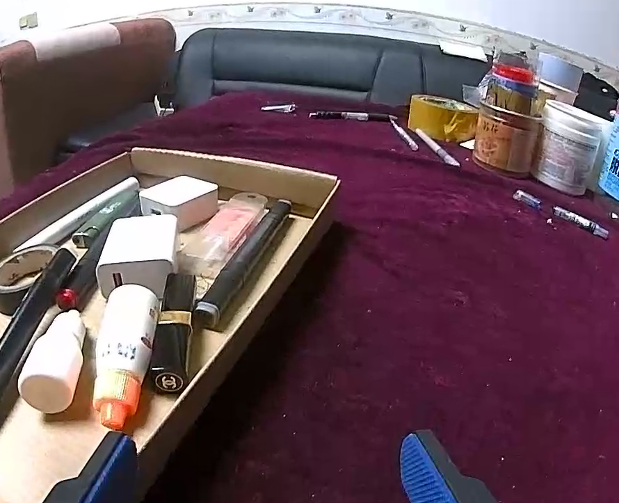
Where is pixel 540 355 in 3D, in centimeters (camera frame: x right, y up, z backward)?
(13.9, -5.6, -22.4)

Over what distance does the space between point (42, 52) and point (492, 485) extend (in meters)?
1.497

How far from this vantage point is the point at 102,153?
17.58 inches

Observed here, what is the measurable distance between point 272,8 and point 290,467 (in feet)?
6.053

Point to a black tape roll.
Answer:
(17,281)

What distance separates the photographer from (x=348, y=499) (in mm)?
145

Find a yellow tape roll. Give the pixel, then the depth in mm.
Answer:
[443,117], 577 mm

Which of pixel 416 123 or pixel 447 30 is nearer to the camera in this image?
pixel 416 123

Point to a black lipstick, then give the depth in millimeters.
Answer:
(173, 334), 187 millimeters

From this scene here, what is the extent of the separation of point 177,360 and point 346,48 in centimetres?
151.2

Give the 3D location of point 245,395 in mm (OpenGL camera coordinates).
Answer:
(-29, -65, -186)

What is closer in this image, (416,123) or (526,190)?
(526,190)

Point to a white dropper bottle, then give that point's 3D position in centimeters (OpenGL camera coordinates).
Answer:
(55, 362), at (-10.9, -4.5, -15.7)

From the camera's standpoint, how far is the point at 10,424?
150 mm

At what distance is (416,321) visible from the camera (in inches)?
9.56

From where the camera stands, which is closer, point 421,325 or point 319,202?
point 421,325

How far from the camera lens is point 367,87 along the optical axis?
1447 millimetres

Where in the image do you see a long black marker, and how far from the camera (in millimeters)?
[8, 354], 166 millimeters

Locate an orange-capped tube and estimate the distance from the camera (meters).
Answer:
(123, 354), 0.169 meters

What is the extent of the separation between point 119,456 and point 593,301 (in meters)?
0.330

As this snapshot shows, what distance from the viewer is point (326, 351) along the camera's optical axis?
21.5 centimetres

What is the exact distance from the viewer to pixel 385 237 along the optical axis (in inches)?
12.74

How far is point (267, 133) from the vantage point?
20.72 inches
